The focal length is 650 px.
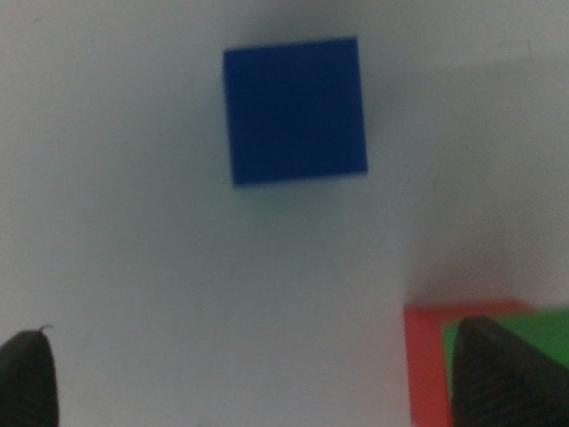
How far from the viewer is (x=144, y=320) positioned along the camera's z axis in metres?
0.279

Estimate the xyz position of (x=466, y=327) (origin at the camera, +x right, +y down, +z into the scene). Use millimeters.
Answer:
(31, 19, 114)

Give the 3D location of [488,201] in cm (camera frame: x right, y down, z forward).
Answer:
(8.6, -0.5, 28.4)

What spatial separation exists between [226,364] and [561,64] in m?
0.190

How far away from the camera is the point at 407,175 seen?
281 millimetres

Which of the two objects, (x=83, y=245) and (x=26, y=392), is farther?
(x=83, y=245)

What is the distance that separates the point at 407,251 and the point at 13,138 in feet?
0.571

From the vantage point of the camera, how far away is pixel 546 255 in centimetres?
28.7

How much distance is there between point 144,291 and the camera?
0.278 m

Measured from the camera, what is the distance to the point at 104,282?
0.277m

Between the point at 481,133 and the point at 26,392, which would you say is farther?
the point at 481,133

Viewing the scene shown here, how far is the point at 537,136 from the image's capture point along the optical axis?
285 millimetres

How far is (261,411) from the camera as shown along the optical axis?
0.284 m

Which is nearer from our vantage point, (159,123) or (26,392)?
(26,392)

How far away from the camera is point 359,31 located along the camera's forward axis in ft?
0.912

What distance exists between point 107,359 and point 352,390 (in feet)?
0.347

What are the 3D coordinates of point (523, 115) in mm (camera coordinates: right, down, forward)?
(100, -42, 284)

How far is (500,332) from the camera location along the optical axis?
4.32 inches

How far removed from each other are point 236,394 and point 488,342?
0.194 m

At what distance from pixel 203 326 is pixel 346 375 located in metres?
0.065

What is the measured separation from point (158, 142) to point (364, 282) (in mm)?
106
